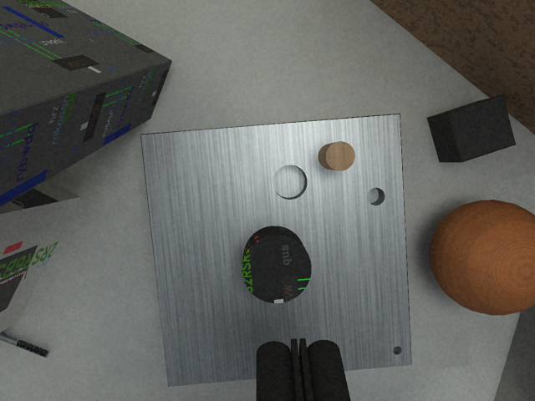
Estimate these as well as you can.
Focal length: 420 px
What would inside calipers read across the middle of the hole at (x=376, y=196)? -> About 9 mm
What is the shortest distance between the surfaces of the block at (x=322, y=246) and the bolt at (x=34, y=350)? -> About 70 mm
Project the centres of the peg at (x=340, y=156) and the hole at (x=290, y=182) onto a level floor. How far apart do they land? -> About 23 mm
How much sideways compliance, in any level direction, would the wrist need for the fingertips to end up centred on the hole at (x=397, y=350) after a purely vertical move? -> About 65 mm
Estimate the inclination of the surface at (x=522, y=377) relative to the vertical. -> About 0°
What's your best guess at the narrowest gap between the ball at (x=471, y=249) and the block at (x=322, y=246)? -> About 14 mm
